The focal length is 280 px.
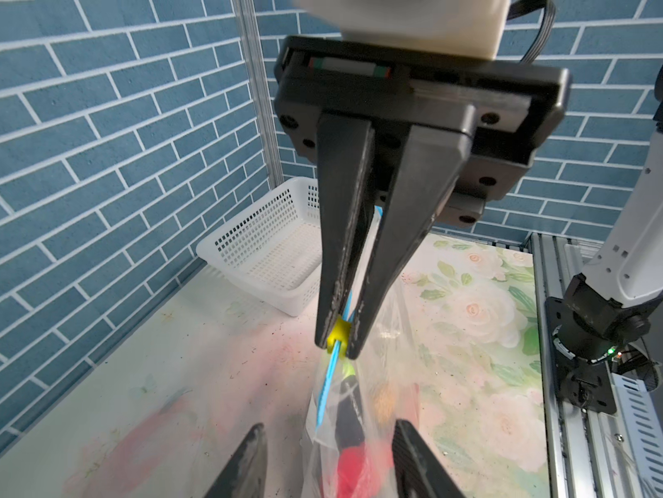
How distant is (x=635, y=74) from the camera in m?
0.496

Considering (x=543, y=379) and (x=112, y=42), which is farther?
(x=112, y=42)

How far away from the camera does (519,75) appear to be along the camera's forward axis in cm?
9.0

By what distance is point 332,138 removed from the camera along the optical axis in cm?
10.4

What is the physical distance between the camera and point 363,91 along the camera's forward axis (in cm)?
10.0

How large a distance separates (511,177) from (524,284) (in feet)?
1.899

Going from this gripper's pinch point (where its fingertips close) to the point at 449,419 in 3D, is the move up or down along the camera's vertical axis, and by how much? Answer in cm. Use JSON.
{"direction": "down", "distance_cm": 17.5}

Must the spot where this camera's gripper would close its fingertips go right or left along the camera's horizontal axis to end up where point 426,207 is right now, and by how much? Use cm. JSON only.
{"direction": "right", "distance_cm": 3.4}

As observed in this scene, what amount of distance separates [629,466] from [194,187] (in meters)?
0.859

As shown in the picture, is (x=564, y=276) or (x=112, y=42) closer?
(x=112, y=42)

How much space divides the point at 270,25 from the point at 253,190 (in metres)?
0.373

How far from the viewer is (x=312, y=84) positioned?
4.13 inches

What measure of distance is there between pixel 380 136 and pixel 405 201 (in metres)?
0.026

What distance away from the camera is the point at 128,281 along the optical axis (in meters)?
0.548

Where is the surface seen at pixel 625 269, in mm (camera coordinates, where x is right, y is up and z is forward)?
(342, -23, 328)

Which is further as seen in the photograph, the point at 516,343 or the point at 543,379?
the point at 516,343

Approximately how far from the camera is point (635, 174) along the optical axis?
562mm

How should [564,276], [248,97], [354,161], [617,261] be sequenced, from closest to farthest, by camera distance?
1. [354,161]
2. [617,261]
3. [564,276]
4. [248,97]

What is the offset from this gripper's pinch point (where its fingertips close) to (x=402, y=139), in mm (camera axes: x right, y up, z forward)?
(27, 94, 14)

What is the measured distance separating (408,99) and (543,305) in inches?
23.61

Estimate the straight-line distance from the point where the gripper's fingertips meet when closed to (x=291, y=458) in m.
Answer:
0.351

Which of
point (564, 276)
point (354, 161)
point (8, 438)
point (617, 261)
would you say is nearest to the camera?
point (354, 161)

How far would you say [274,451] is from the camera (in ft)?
1.223

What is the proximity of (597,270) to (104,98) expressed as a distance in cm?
75.9

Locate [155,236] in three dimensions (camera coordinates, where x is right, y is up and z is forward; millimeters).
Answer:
(-370, 23, 586)

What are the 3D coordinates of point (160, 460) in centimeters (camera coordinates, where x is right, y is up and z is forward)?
(-24.3, -28.0, 37.2)

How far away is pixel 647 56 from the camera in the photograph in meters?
0.482
